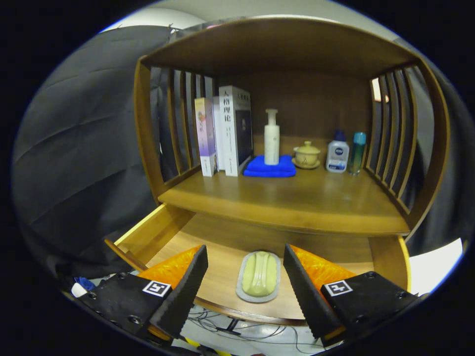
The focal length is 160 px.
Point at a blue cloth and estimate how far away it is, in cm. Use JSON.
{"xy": [257, 169], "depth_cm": 41.6}
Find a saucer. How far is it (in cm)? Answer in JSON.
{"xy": [301, 166], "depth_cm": 45.0}
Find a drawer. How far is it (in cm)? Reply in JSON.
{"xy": [175, 229], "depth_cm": 36.9}
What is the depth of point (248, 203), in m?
0.301
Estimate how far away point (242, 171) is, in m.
0.449
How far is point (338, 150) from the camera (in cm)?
39.2
